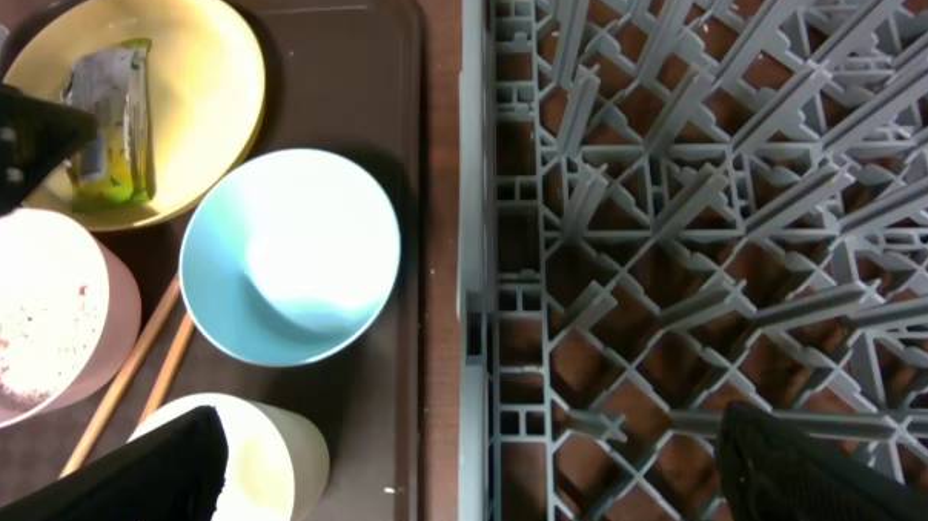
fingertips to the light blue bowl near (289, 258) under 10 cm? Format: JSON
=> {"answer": false}
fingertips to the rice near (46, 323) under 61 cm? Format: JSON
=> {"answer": true}
